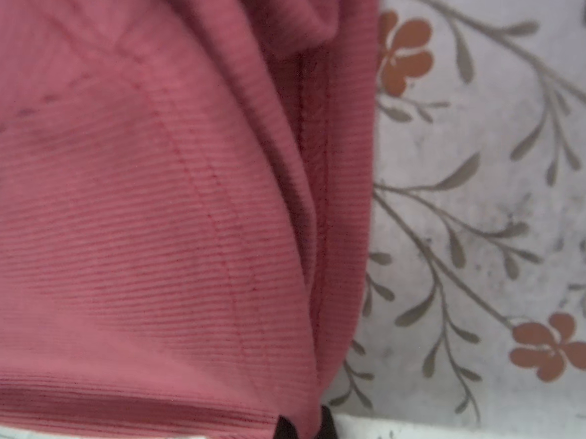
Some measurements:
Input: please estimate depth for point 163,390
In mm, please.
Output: 107 mm.
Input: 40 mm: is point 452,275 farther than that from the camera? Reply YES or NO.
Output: YES.
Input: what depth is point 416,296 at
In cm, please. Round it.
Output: 8 cm.
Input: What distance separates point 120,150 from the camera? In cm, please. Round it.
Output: 7 cm.
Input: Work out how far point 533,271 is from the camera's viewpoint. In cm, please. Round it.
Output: 8 cm.
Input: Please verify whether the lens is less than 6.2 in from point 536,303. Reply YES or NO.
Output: YES.
